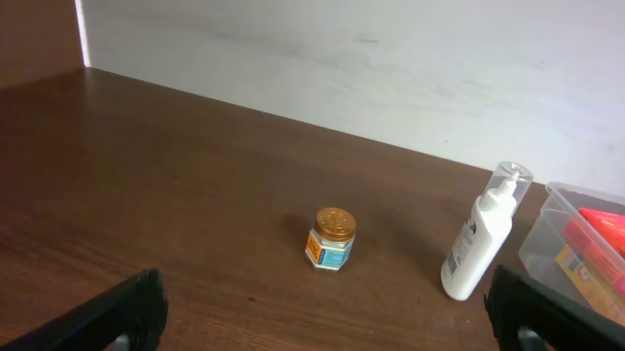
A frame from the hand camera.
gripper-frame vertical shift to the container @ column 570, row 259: down by 15.7 cm
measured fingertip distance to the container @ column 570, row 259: 34.1 cm
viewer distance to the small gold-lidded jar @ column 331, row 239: 30.3 cm
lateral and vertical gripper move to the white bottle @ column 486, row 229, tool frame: right by 13.1 cm, down by 9.9 cm
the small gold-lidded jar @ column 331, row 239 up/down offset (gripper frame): down by 12.0 cm
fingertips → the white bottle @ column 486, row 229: 22.8 cm
